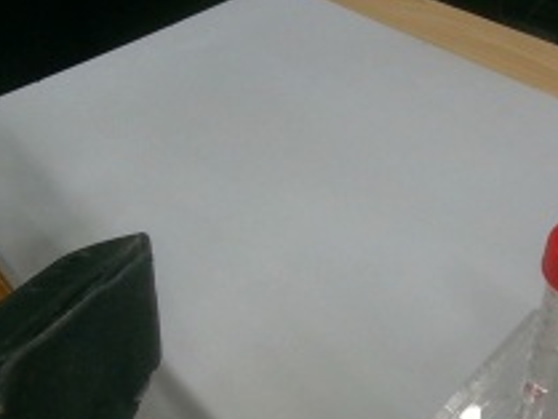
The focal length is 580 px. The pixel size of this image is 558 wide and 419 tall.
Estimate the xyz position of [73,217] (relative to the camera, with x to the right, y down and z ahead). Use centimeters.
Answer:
(-12.3, 0.5, 38.0)

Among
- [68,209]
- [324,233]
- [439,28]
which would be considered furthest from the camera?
[439,28]

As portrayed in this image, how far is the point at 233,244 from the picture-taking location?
339 millimetres

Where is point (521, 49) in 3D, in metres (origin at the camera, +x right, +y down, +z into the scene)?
(0.210, -0.139, 0.478)

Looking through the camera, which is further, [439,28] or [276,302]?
[439,28]

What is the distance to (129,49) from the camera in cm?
54.0

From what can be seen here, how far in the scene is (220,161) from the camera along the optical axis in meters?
0.398

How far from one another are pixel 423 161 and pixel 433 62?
0.406ft

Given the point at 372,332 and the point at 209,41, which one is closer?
the point at 372,332

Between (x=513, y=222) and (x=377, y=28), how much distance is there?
0.843ft

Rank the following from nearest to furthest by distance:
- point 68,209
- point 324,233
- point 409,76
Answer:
point 324,233, point 68,209, point 409,76

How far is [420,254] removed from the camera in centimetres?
30.8

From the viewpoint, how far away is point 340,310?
0.953 ft

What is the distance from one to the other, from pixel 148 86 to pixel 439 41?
0.251 meters

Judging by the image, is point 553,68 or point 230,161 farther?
point 553,68

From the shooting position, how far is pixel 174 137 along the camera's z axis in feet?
1.403

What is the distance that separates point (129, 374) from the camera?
80 millimetres

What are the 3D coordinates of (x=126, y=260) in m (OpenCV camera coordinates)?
(-0.020, 0.007, 0.081)

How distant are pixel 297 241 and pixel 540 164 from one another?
15.9 centimetres

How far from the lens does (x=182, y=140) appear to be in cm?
42.4

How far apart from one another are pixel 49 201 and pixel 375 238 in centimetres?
21.1

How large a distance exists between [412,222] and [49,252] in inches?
8.28

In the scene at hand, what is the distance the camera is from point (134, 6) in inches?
40.68
